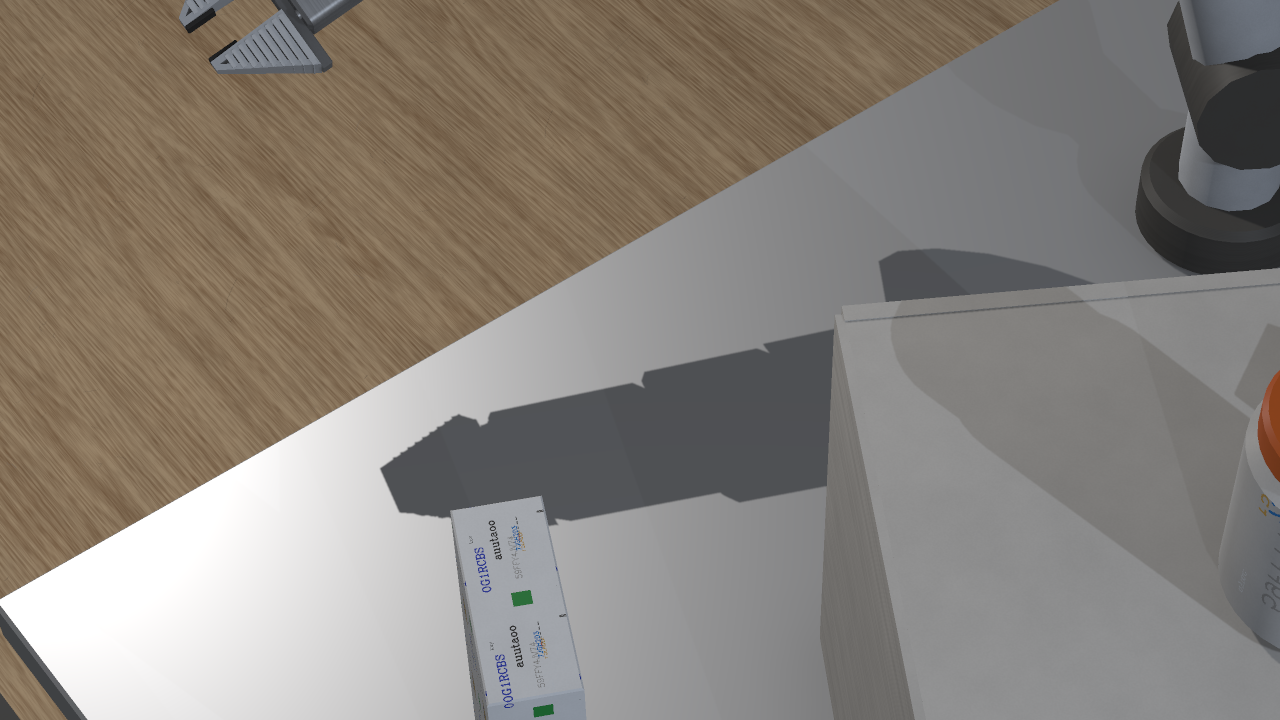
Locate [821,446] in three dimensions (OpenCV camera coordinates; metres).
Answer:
(0.092, 0.044, 1.362)

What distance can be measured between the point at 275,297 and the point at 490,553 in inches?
53.12

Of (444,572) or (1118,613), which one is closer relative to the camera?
(1118,613)

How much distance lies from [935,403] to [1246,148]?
366mm

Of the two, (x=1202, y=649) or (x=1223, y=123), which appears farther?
(x=1223, y=123)

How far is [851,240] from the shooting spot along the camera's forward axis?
1.459 m

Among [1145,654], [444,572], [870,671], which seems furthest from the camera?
[444,572]

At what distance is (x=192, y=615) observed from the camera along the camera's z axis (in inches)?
51.18

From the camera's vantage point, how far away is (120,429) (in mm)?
2317

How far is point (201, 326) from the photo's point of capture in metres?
2.396

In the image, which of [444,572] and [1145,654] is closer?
[1145,654]

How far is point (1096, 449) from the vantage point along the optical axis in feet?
3.490

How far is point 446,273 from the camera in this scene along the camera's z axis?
7.983ft

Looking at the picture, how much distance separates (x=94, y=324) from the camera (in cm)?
240.1

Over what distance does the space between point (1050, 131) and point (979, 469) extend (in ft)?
1.625

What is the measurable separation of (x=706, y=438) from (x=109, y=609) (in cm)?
30.9

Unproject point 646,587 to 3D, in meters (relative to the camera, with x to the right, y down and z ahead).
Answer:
(0.003, 0.110, 1.305)

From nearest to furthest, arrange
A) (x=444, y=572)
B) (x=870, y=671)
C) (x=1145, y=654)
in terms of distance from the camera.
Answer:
(x=1145, y=654), (x=870, y=671), (x=444, y=572)

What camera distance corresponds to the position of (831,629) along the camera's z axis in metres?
1.230

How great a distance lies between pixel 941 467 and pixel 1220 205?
423 millimetres

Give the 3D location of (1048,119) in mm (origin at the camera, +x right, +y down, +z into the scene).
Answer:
(231, -136, 1519)

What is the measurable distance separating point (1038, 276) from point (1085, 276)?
25 mm

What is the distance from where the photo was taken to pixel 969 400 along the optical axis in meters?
1.082
